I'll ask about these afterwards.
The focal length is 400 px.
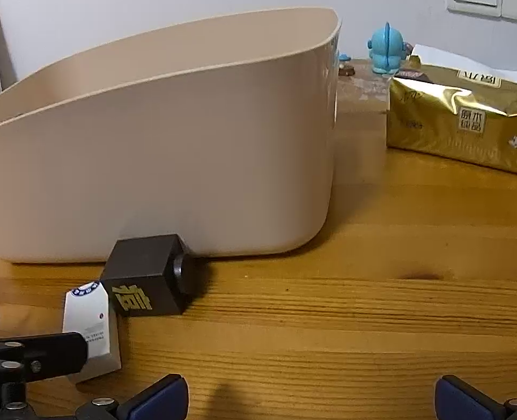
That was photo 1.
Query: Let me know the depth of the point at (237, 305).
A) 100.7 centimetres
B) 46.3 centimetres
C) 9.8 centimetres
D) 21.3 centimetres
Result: D
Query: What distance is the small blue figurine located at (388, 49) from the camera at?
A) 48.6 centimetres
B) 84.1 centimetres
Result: A
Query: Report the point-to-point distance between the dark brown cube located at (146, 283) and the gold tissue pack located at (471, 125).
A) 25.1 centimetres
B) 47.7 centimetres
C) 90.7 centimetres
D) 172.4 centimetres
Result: A
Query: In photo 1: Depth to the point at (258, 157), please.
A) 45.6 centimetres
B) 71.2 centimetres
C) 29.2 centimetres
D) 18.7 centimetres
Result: D
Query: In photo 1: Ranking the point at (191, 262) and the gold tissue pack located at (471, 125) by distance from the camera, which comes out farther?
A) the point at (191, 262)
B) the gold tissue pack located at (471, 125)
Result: B
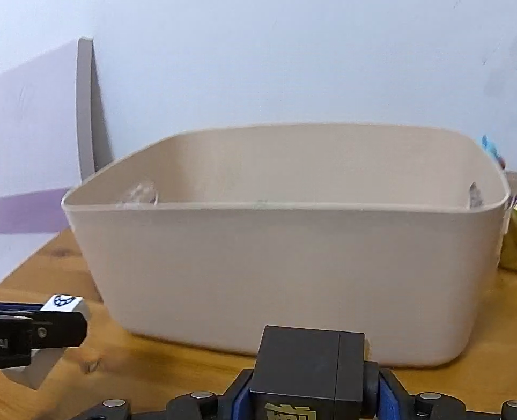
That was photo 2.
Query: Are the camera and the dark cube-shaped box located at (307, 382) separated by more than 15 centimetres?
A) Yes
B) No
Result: B
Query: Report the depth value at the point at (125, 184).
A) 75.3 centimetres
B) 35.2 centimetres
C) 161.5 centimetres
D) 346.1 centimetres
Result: B
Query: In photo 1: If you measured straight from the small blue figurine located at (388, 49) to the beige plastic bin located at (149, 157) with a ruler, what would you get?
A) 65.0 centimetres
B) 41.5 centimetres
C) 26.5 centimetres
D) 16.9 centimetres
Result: B
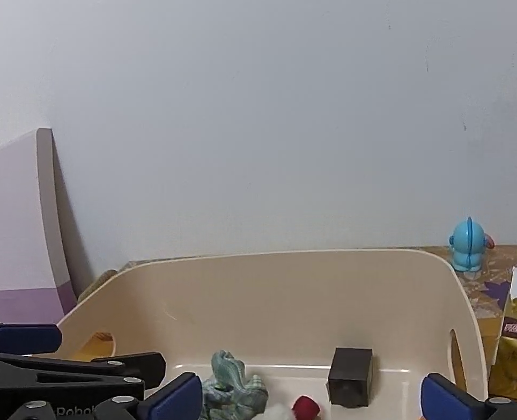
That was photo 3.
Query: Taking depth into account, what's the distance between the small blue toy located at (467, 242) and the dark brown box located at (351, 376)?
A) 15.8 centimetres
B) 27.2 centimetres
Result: B
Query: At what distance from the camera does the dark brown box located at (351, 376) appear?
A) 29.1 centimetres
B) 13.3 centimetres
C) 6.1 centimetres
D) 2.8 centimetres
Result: A
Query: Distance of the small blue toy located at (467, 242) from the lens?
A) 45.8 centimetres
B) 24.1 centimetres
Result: A
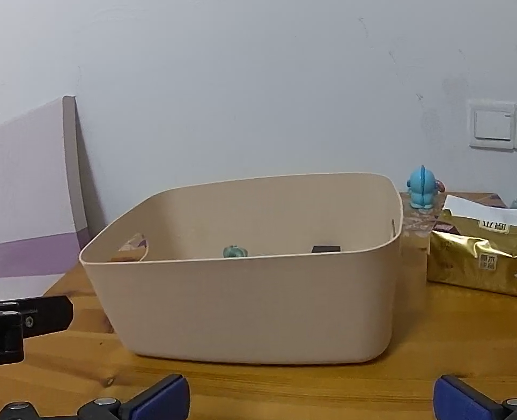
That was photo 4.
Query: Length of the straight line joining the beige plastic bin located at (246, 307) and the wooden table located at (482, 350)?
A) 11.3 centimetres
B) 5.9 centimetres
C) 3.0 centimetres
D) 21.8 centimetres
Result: D
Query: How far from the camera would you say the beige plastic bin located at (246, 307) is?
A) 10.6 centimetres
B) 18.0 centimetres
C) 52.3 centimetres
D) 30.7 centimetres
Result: D
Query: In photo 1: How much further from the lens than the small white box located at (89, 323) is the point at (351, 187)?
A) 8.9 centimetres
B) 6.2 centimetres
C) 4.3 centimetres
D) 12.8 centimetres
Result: A
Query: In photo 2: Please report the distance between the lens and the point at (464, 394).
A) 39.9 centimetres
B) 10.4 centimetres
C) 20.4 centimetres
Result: C
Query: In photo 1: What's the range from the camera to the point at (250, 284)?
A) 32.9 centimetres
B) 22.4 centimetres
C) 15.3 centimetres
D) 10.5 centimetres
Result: B
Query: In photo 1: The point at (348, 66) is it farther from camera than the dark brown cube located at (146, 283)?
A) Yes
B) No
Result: A
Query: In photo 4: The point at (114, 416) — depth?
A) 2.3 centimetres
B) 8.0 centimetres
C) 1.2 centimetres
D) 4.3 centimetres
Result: B
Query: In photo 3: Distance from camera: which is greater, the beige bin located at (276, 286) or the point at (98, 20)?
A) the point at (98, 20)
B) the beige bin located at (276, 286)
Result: A
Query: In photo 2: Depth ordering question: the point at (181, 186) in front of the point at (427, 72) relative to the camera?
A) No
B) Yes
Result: B
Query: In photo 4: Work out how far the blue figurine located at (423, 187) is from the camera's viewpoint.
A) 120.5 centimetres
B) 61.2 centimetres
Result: B
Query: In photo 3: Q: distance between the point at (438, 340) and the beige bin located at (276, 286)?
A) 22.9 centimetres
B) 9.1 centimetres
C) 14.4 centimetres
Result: C
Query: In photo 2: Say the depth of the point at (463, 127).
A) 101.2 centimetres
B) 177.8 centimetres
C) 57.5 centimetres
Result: C
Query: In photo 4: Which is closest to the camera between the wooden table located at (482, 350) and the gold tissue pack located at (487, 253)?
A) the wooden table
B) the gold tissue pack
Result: A
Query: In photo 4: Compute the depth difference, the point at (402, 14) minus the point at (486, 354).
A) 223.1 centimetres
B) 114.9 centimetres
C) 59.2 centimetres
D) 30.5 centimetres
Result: D
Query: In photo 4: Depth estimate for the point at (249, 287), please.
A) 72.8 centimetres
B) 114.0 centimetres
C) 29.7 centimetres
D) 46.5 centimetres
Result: C
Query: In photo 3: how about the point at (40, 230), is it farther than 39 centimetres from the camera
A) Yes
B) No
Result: A
